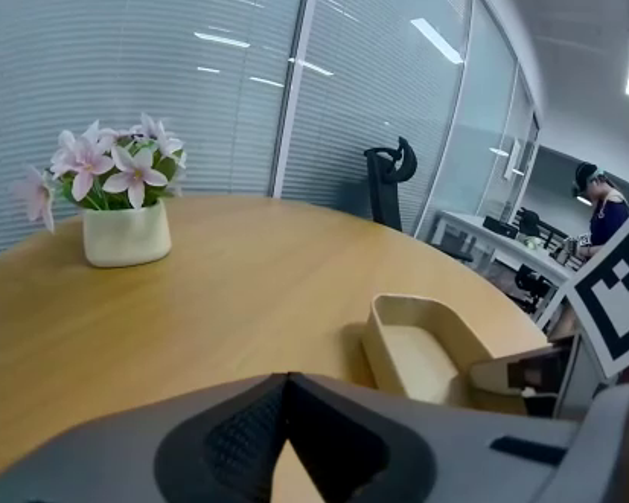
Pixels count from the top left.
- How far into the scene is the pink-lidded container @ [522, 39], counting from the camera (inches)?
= Pink-lidded container not visible
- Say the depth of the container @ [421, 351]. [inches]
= 9.1
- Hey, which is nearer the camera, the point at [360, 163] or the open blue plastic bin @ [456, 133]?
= No open blue plastic bin visible
